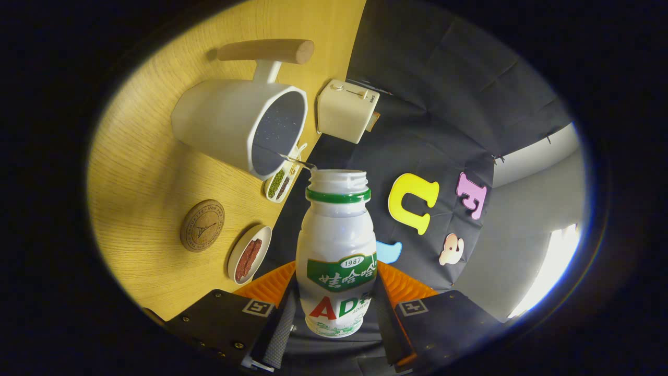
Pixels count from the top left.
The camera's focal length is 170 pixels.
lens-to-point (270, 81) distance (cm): 8.7
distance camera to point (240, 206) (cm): 29.1
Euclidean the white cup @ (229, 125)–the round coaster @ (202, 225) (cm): 18.2
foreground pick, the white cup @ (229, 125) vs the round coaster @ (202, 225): white cup
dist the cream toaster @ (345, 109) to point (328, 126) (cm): 12.6
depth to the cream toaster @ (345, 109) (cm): 41.9
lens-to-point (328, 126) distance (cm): 53.3
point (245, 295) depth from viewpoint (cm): 7.4
